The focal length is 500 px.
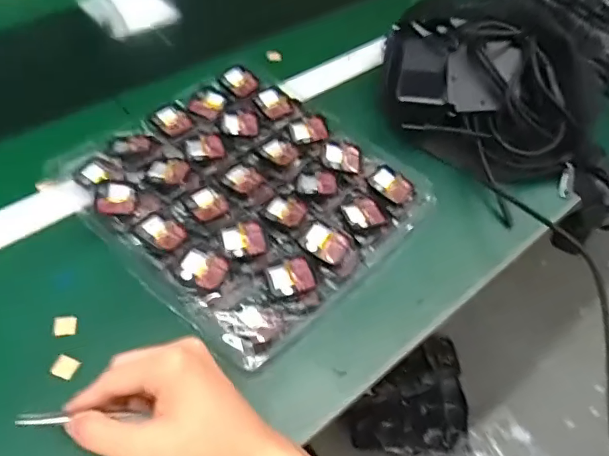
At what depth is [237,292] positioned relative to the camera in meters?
0.43

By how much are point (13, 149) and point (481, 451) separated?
1009 mm

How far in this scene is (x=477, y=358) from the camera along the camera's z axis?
1.40 meters

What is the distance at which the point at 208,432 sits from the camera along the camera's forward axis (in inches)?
12.52

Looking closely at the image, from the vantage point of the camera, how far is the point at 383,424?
1.06m

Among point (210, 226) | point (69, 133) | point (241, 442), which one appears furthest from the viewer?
point (69, 133)

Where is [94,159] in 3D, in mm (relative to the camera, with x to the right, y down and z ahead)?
(-212, -69, 508)

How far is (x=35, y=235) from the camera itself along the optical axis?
1.558 ft

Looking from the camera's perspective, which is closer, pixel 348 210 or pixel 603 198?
pixel 348 210

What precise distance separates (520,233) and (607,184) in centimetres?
13.6

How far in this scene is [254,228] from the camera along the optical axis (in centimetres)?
45.4

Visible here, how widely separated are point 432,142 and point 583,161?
17.9 cm

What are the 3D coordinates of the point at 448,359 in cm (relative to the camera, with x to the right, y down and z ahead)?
(33.1, 30.3, 115.8)

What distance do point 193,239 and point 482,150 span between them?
32.0 centimetres

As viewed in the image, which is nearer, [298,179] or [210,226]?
[210,226]

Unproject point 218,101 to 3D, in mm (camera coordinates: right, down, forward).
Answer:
(-96, -142, 566)

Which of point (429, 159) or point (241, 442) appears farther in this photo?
point (429, 159)

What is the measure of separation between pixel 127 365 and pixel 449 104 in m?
0.42

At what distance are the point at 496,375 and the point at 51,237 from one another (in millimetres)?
1254

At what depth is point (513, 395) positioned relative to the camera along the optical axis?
137.8 centimetres

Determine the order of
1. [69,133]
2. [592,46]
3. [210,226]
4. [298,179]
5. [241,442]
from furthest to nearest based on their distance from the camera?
[592,46]
[69,133]
[298,179]
[210,226]
[241,442]

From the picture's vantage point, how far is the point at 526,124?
1.786 feet

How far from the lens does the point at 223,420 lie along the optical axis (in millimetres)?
322
